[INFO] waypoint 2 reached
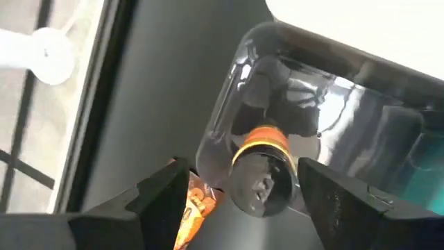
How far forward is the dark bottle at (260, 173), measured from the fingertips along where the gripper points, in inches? 1.0
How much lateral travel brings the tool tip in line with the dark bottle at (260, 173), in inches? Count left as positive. -0.5
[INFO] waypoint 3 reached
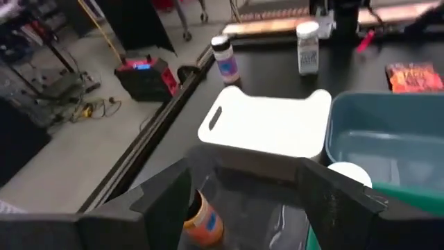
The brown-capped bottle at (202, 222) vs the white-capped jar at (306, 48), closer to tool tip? brown-capped bottle
